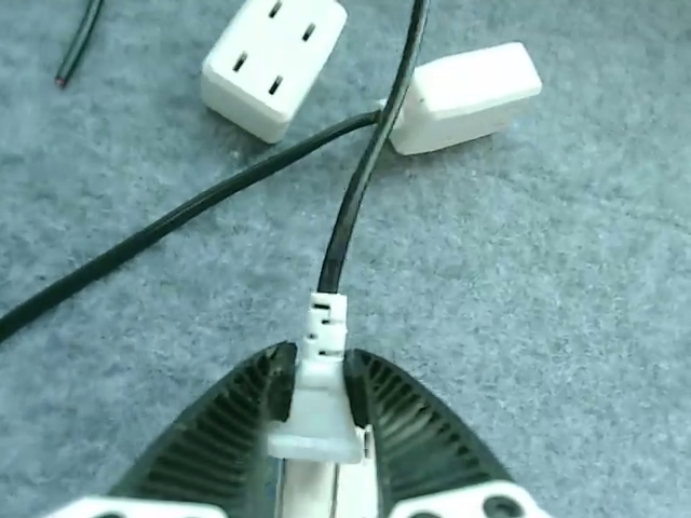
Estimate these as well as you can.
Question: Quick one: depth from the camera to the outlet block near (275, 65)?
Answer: Maybe 14.4 cm.

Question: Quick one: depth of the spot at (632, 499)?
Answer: Maybe 17.4 cm.

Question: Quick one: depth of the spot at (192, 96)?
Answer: Maybe 15.6 cm.

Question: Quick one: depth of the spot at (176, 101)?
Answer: Maybe 15.4 cm.

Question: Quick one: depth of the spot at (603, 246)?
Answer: Maybe 19.4 cm.

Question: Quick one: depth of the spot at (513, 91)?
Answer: Maybe 16.0 cm.

